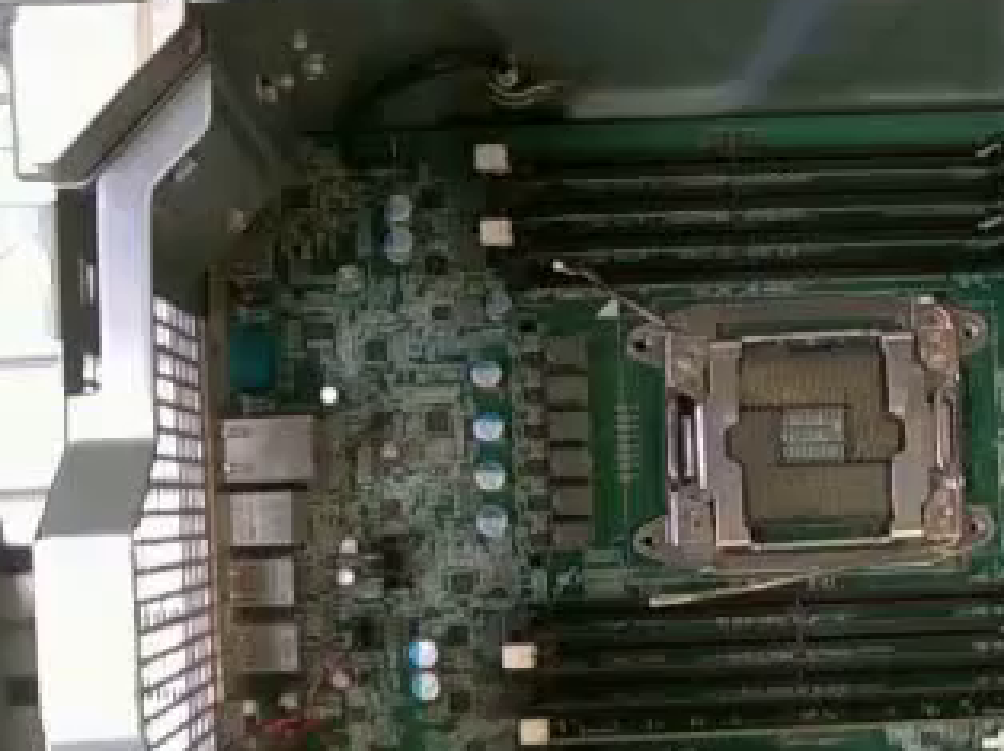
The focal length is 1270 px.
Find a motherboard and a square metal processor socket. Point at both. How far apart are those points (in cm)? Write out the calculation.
Motherboard: at (778, 516), depth ≈ 35.4 cm
Square metal processor socket: at (813, 442), depth ≈ 35.4 cm
Gap in the image plane ≈ 2.3 cm
Depth gap = 35.4 - 35.4 = 0.0 cm
Distance = sqrt(gap in the image plane^2 + depth gap^2) = sqrt(2.3^2 + 0.0^2) = 2.3 cm
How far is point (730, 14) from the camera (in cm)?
27.9
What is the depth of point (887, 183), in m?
0.35
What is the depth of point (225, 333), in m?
0.34
